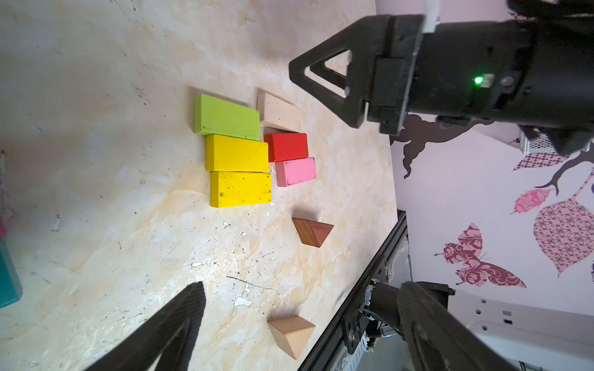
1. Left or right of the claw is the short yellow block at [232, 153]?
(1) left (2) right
1
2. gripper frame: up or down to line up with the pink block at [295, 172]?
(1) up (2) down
2
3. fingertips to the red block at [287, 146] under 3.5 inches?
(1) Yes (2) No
2
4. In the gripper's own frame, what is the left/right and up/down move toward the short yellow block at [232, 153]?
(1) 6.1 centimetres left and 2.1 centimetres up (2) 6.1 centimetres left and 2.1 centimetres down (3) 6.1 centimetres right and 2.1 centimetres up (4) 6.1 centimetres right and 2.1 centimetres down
1
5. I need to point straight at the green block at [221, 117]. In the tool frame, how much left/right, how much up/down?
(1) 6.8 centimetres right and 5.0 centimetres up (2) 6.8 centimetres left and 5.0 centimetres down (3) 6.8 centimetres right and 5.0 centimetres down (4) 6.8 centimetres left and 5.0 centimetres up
4
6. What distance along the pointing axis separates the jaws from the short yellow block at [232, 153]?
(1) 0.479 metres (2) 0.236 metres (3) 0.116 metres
3
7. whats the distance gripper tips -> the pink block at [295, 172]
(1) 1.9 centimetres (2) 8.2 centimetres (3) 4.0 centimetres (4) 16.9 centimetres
4
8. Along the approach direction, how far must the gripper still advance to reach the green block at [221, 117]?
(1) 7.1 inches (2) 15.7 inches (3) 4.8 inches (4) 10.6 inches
3
